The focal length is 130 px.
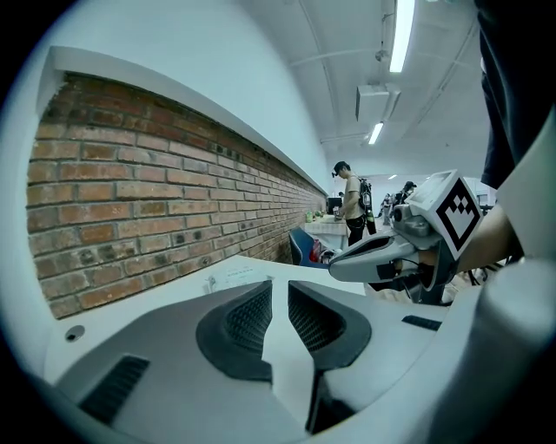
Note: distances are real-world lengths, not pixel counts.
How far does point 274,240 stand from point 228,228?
53.2 centimetres

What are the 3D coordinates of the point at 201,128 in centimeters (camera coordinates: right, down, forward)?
(-35.0, -43.0, 49.5)

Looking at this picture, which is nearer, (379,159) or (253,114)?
(253,114)

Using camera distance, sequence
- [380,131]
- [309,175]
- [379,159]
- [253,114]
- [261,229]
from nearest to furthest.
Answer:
[253,114] < [261,229] < [309,175] < [380,131] < [379,159]

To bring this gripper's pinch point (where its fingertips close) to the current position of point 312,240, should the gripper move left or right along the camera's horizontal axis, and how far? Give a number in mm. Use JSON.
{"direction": "right", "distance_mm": 376}

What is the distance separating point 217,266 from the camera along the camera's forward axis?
0.556 metres

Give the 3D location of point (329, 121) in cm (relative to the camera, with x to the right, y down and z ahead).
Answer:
(138.8, -257.5, 282.7)

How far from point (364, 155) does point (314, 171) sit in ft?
11.172

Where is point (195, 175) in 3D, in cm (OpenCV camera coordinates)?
(-34.5, -19.1, 49.7)

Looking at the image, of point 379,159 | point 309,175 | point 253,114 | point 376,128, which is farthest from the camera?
point 379,159

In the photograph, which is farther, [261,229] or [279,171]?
[279,171]

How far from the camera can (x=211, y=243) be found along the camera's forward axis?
22.49 inches

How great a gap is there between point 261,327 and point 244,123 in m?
0.748

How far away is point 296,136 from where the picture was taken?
1.321 meters

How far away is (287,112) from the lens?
3.595ft

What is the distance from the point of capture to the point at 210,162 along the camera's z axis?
0.562m

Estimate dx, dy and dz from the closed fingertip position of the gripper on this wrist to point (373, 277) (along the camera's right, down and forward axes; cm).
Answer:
(10.0, 1.1, 1.0)

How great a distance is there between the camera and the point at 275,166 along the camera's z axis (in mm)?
1179

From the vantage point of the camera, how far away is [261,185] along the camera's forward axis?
3.141ft

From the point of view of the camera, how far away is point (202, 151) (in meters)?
0.517

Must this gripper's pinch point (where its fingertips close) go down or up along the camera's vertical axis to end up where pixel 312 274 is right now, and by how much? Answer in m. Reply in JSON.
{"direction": "down", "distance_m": 0.154}

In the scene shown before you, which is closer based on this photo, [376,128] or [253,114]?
[253,114]

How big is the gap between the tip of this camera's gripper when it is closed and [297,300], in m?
0.025

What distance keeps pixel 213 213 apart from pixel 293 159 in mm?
918

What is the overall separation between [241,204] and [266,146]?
453 millimetres

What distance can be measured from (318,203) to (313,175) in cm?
151.9

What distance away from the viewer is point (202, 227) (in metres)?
0.533
